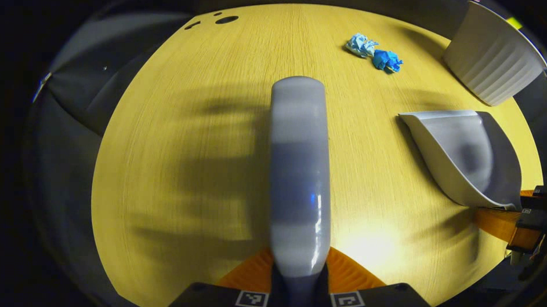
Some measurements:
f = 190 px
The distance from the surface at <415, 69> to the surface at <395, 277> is 0.361 meters.
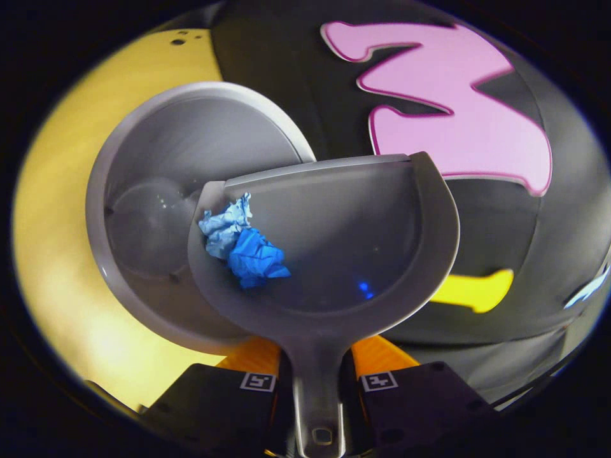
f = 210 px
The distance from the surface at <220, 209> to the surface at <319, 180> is 0.093 meters.
